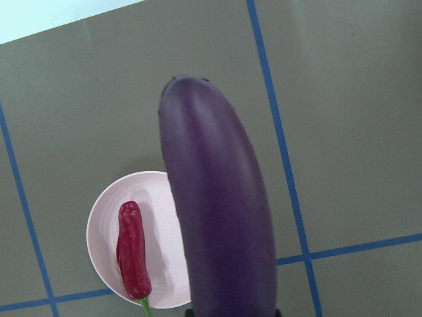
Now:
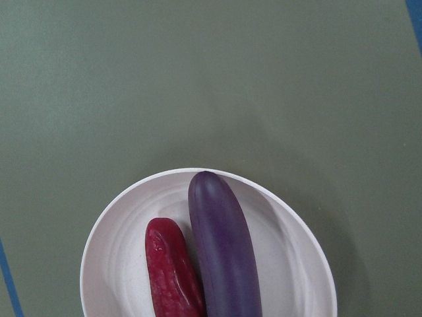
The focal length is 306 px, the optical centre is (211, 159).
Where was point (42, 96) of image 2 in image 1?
[63, 119]
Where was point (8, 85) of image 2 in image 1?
[40, 110]
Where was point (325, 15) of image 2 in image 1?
[230, 95]
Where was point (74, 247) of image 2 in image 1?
[79, 212]
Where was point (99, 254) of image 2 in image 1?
[97, 216]
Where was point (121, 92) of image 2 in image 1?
[115, 123]
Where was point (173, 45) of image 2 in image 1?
[148, 99]
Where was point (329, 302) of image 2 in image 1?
hidden
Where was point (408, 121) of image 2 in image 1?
[266, 154]
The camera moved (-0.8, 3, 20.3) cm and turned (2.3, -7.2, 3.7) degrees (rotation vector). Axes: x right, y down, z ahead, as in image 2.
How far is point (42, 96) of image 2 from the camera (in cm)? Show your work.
In image 1: (63, 119)
Lens distortion: small
Without the rotation = (63, 119) rotated by (-2.3, 7.2, -3.7) degrees = (107, 141)
Disparity in x = 107 − 42 = 65 px
Pixels from centre = 107 − 211 = -104 px
Depth = (focal length × move right − pixels from centre × move ahead) / disparity = (306 × (-0.8) − (-104) × 20.3) / 65 = (-244.8 − (-2111.2)) / 65 = 1866.4 / 65 = 28.7 cm
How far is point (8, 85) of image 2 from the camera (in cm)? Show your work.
In image 1: (40, 110)
Lens distortion: small
Without the rotation = (40, 110) rotated by (-2.3, 7.2, -3.7) degrees = (86, 134)
Disparity in x = 86 − 8 = 78 px
Pixels from centre = 86 − 211 = -125 px
Depth = (focal length × move right − pixels from centre × move ahead) / disparity = (306 × (-0.8) − (-125) × 20.3) / 78 = (-244.8 − (-2537.5)) / 78 = 2292.7 / 78 = 29.4 cm
